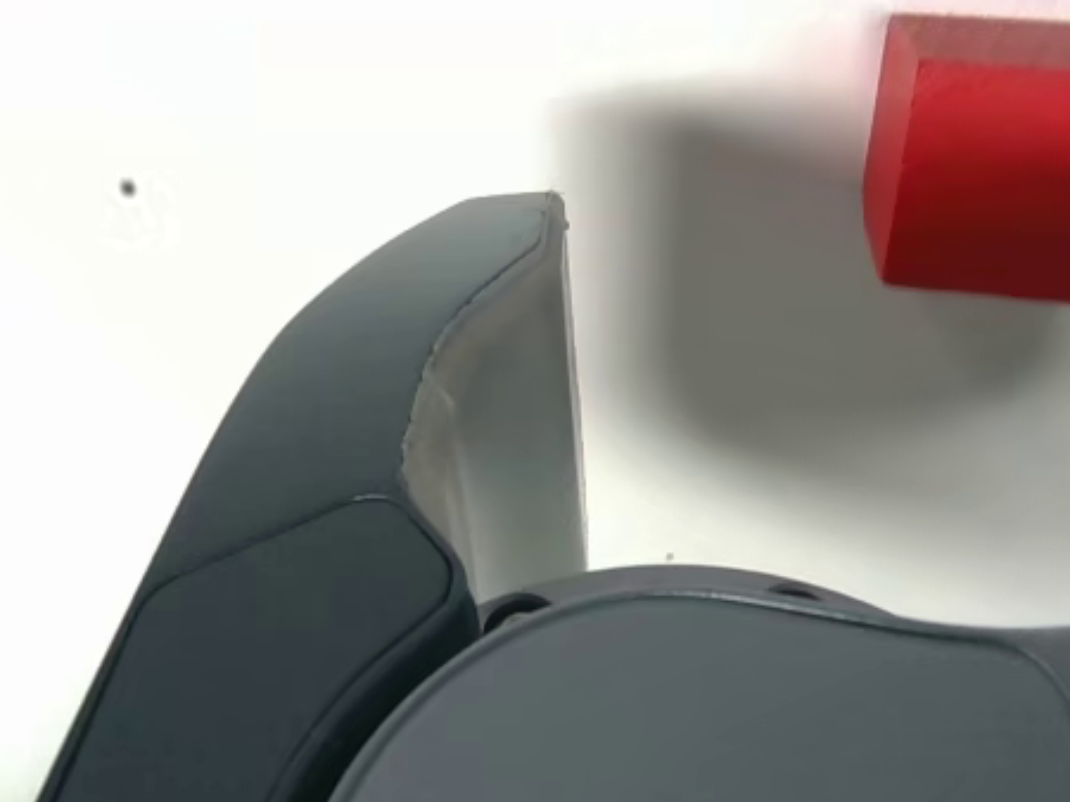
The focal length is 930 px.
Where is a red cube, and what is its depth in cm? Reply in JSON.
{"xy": [1023, 155], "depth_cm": 14.7}
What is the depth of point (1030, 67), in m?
0.14
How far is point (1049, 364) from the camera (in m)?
0.20
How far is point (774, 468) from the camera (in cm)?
23.3
